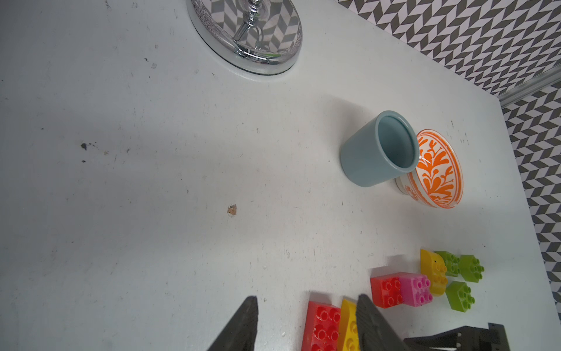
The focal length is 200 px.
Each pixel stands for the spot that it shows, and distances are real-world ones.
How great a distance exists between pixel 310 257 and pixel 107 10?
1.077 feet

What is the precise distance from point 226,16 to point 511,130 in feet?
2.968

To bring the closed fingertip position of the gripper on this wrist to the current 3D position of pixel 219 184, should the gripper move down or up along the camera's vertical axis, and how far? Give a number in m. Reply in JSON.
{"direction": "up", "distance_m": 0.055}

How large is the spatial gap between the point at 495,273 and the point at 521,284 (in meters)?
0.105

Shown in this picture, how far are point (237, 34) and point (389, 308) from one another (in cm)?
37.2

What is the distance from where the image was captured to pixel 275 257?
0.219 meters

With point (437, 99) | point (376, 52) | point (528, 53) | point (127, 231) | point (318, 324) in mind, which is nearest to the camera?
point (127, 231)

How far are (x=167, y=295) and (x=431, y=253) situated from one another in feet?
1.176

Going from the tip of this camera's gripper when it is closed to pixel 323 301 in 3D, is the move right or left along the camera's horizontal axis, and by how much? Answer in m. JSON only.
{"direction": "right", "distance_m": 0.029}

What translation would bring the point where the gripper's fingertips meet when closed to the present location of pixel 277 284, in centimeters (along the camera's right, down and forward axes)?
(-2.3, 4.7, 11.8)

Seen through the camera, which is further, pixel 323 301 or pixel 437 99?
pixel 437 99

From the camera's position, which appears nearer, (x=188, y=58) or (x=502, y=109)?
(x=188, y=58)

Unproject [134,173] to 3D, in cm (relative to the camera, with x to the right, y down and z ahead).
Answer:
(-15.2, -1.4, 18.2)

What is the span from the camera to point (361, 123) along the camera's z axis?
0.329m

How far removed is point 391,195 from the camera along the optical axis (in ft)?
1.057

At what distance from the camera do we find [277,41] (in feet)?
0.869

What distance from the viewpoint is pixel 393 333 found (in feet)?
0.228

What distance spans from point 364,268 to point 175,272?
0.222 metres

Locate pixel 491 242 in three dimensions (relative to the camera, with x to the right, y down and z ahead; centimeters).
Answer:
(41.8, 10.6, 42.3)

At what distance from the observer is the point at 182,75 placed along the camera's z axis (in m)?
0.221

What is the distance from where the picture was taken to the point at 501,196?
49.4 centimetres

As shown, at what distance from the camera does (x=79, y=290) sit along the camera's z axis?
0.494 ft

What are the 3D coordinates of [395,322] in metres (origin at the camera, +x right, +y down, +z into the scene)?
(0.132, 0.171, 0.269)

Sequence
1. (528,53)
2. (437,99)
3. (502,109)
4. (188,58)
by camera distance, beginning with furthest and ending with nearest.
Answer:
(502,109) > (528,53) > (437,99) > (188,58)

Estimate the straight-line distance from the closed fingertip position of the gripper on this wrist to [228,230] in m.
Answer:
0.132

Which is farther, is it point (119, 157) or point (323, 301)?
point (323, 301)

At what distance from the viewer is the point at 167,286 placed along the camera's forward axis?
17.4cm
